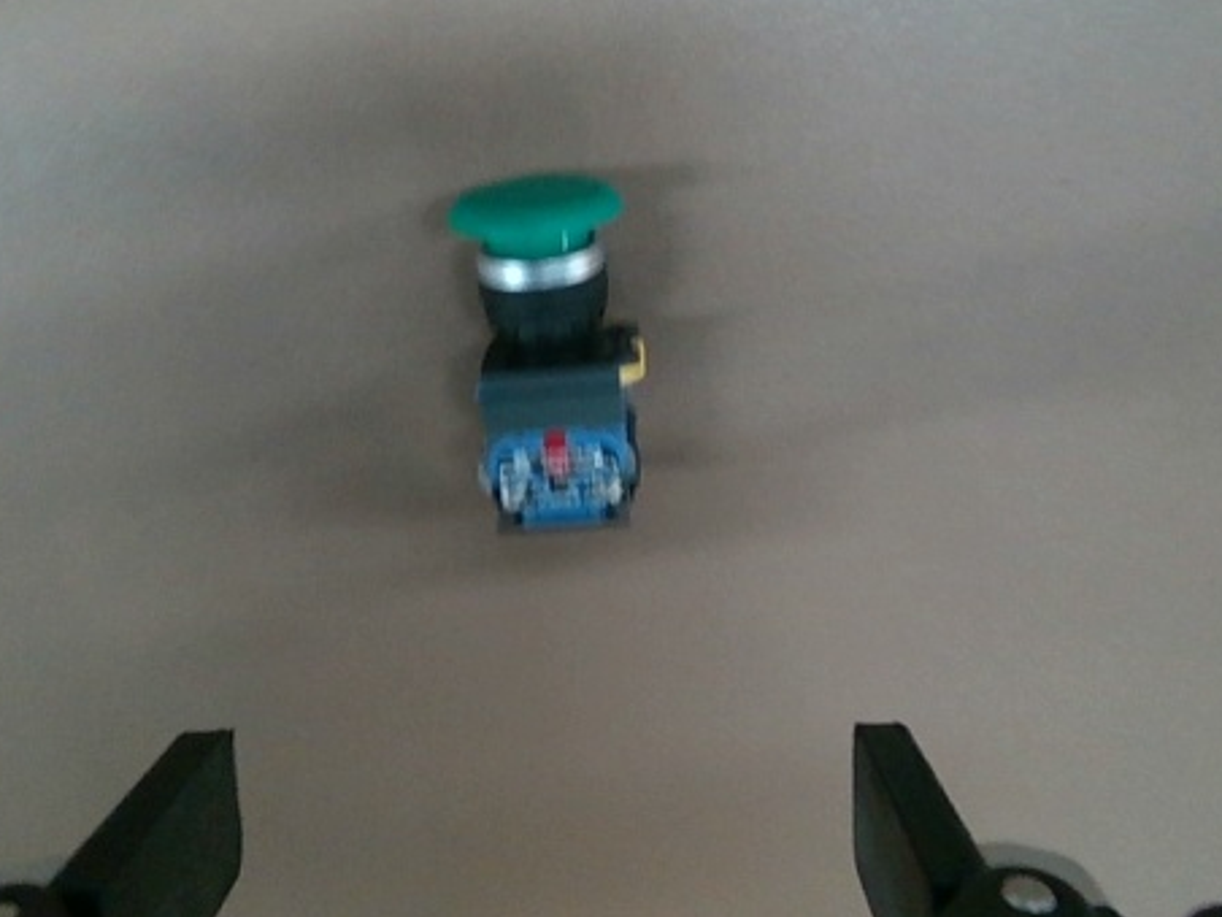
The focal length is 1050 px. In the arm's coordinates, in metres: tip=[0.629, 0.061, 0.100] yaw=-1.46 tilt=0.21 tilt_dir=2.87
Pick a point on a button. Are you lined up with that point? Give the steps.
Button: pixel (547, 361)
Going straight down, the gripper lands at: (595, 499)
Gap right in the picture ≈ -0.010 m
Gap up in the picture ≈ 0.034 m
Picture right, in the arm's axes = (cos(yaw), sin(yaw)) = (cos(-1.46), sin(-1.46)) = (0.111, -0.994)
Picture up, in the arm's axes = (-sin(yaw), cos(yaw)) = (0.994, 0.111)
Move = gap right * picture right + gap up * picture up = -0.010 * (0.111, -0.994) + 0.034 * (0.994, 0.111) = (0.033, 0.014) m
New position = tip + move = (0.629, 0.061) + (0.033, 0.014) = (0.662, 0.075) m
Distance to move = sqrt(0.033^2 + 0.014^2) = 0.036 m
Lined up (within 0.02 m)? 0.036 >= 0.02, so no
